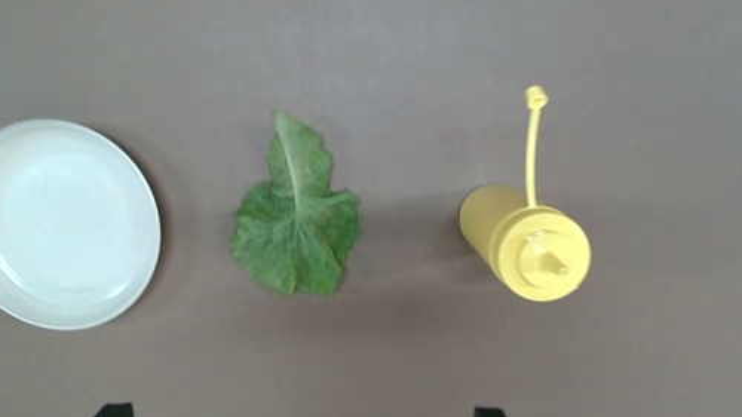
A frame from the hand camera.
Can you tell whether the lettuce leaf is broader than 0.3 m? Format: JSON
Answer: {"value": false}
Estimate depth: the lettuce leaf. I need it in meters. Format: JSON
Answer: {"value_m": 0.528}
